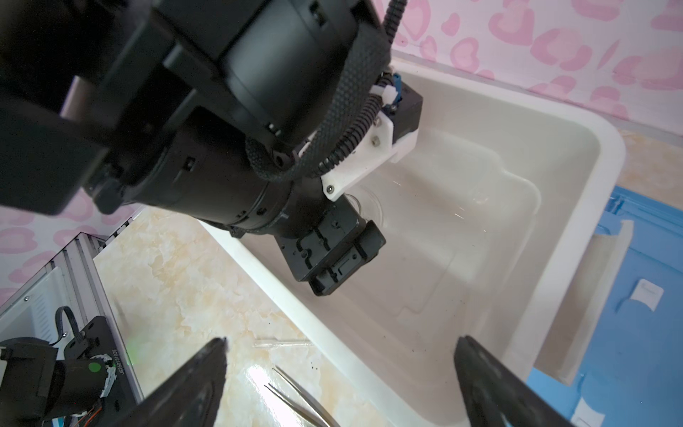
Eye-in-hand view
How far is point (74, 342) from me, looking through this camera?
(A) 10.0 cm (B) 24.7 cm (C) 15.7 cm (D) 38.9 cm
D
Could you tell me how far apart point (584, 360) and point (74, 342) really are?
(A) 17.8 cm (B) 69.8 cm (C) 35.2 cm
B
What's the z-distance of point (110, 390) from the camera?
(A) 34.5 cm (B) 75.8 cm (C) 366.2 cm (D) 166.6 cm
A
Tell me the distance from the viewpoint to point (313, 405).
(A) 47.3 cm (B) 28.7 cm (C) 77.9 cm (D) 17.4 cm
B
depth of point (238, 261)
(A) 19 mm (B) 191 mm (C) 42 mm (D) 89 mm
B
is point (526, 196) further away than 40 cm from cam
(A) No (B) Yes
A
